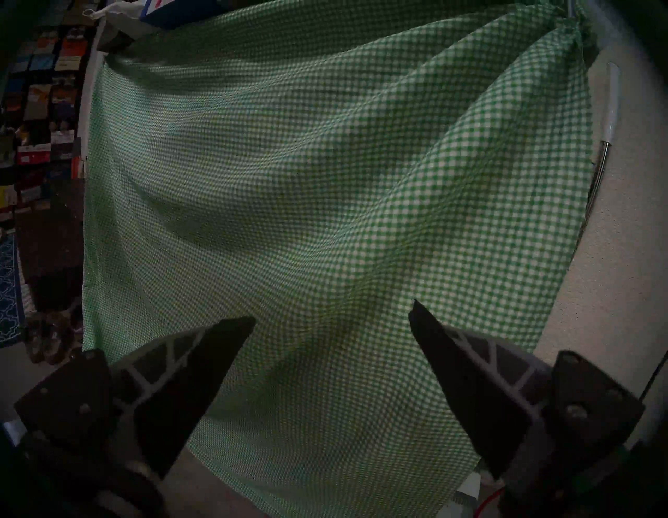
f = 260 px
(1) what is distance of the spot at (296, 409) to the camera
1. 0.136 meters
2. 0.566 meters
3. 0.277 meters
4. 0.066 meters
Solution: 3
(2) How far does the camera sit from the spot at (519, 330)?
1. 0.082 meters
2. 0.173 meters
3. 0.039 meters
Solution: 2
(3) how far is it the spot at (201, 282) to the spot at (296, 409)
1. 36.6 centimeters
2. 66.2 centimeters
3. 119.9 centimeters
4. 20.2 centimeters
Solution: 4
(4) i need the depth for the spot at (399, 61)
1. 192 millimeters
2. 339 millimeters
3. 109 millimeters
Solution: 1
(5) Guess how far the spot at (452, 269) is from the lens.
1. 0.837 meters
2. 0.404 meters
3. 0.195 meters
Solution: 3
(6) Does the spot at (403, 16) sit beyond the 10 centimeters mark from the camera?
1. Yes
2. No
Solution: 1
